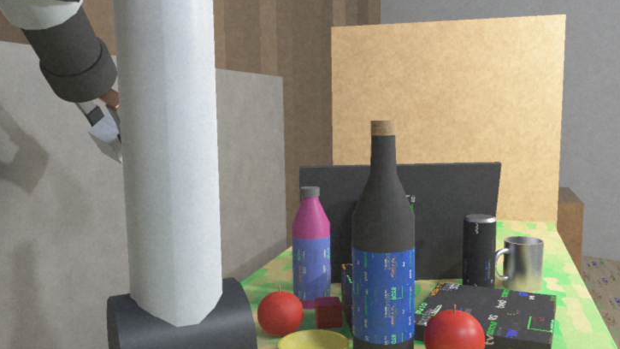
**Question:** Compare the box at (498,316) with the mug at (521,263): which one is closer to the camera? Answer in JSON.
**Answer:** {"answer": "box"}

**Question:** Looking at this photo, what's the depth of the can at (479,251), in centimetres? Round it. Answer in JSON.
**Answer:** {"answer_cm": 91}

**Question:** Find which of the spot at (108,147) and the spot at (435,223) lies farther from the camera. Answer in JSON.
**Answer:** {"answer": "spot at (435,223)"}

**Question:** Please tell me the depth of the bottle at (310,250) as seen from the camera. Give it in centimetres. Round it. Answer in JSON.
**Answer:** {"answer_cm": 88}

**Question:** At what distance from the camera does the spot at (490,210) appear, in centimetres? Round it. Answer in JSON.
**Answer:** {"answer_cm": 99}

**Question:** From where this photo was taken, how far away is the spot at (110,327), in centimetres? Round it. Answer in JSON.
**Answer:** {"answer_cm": 48}

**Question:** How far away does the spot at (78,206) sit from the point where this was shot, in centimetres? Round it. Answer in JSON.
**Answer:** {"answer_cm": 88}

